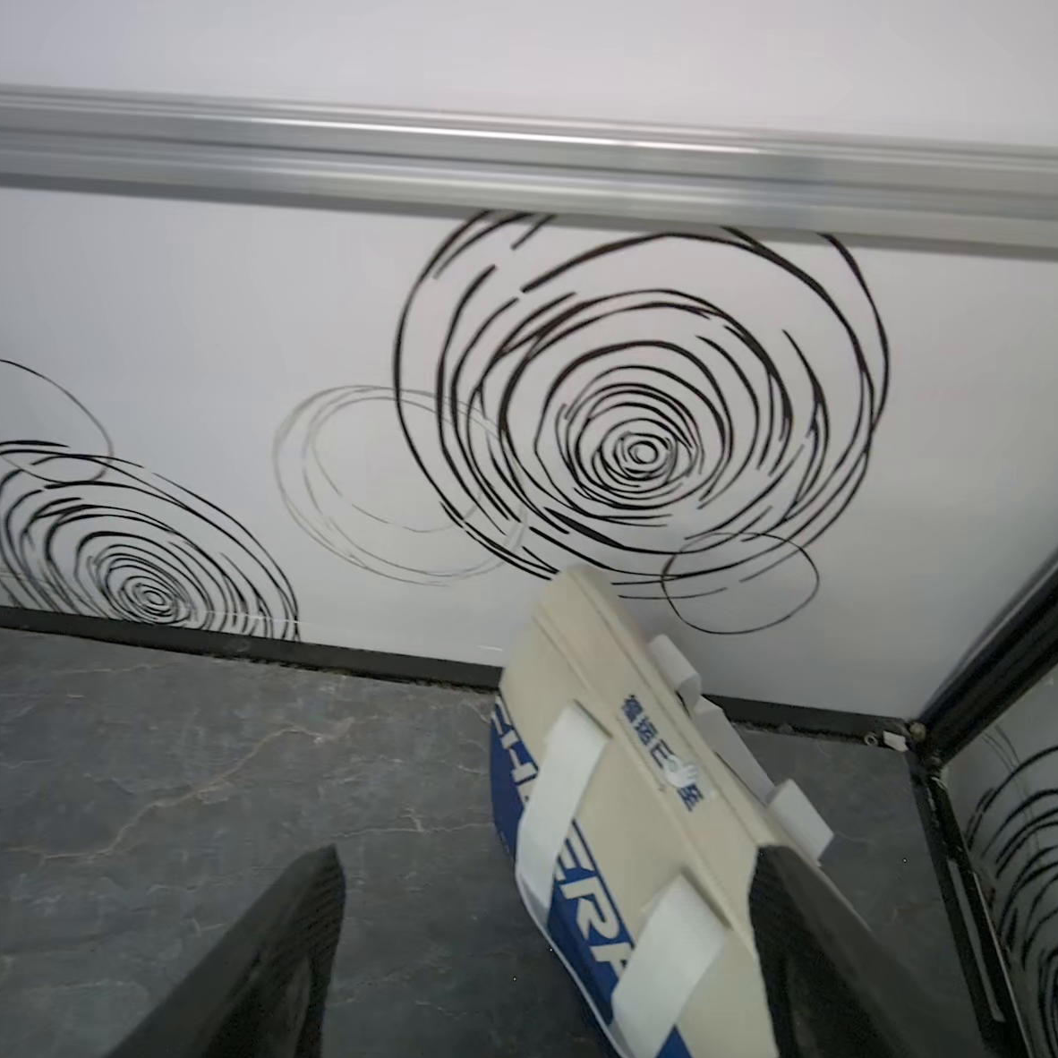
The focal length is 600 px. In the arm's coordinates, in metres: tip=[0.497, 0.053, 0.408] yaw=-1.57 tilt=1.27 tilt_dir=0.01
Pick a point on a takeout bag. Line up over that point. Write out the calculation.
Takeout bag: pixel (636, 820)
Where the gripper would land: below the image
Offset right in the image ~ 0.035 m
Offset up in the image ~ 0.078 m
Image right, in the arm's axes = (cos(yaw), sin(yaw)) = (cos(-1.57), sin(-1.57)) = (0.001, -1.000)
Image up, in the arm's axes = (-sin(yaw), cos(yaw)) = (1.000, 0.001)
Move = offset right * image right + offset up * image up = 0.035 * (0.001, -1.000) + 0.078 * (1.000, 0.001) = (0.078, -0.035) m
Target = tip + move = (0.497, 0.053) + (0.078, -0.035) = (0.575, 0.018) m
Distance to move = sqrt(0.078**2 + (-0.035)**2) = 0.085 m
Lined up already (within 0.02 m)? 0.085 >= 0.02, so no
